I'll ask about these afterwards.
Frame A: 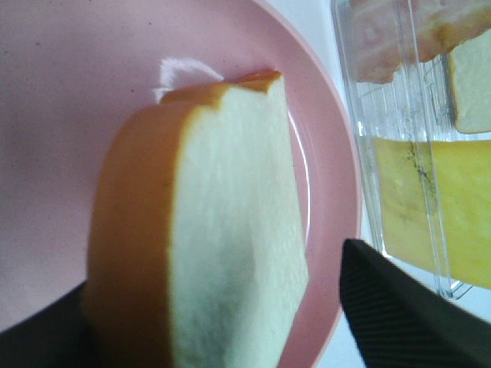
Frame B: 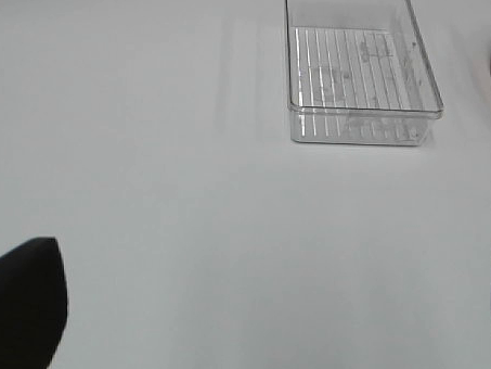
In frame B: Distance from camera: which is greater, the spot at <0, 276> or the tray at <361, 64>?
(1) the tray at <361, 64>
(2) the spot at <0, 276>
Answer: 1
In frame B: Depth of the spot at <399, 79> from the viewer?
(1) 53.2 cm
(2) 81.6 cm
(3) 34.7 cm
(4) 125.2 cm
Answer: 1
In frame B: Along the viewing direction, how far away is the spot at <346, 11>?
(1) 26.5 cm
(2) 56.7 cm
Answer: 2
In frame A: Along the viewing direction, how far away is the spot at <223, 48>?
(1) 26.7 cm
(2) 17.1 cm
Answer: 2
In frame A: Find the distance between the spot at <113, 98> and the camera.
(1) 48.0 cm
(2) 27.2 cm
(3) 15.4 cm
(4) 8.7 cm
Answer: 3
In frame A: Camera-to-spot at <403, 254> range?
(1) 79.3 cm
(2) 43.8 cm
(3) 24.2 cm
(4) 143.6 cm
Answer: 3
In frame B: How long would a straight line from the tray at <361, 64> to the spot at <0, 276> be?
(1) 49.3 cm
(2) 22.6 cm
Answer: 1
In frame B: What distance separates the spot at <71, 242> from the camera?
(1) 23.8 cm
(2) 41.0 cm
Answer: 2
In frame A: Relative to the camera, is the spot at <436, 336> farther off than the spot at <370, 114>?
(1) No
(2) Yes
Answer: 1
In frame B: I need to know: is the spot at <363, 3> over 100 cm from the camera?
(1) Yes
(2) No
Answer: 2
